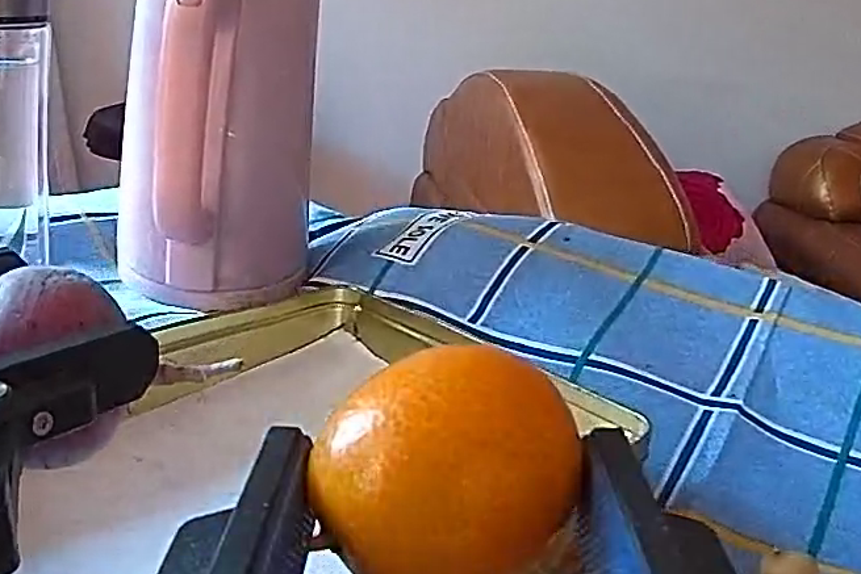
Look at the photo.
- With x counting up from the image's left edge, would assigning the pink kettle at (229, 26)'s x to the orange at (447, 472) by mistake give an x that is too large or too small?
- too small
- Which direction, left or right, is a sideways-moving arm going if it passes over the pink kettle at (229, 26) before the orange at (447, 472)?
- right
